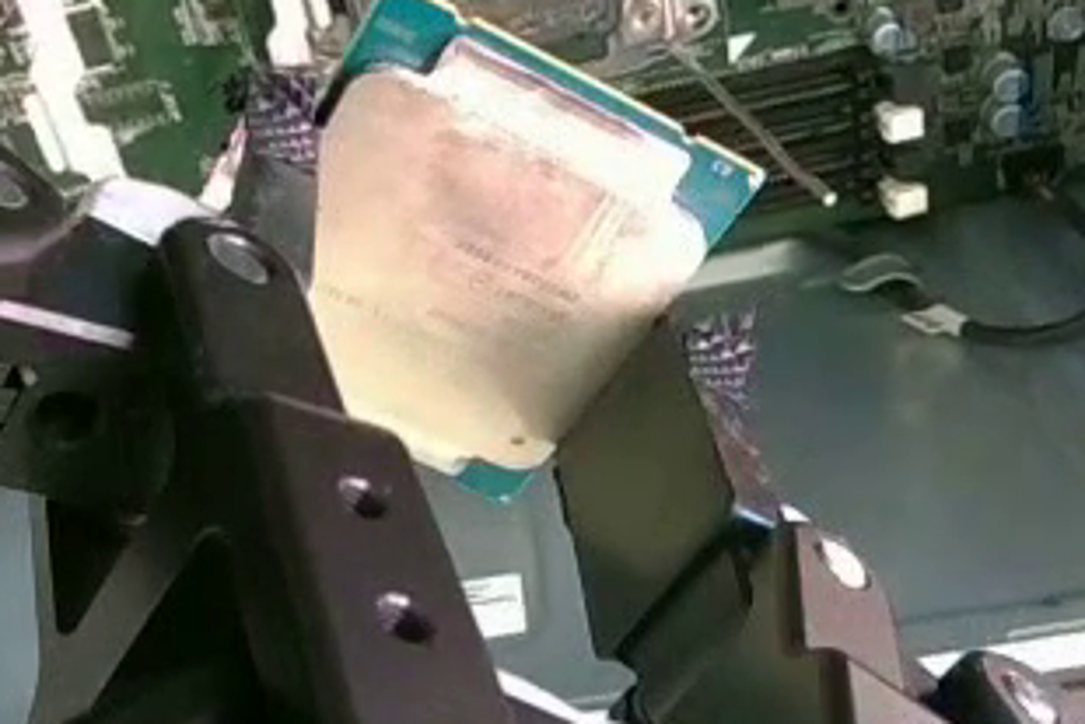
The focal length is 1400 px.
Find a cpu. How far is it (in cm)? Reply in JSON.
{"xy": [481, 243], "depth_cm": 13.5}
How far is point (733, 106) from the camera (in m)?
0.32
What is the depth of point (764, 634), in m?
0.11
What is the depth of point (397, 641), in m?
0.08
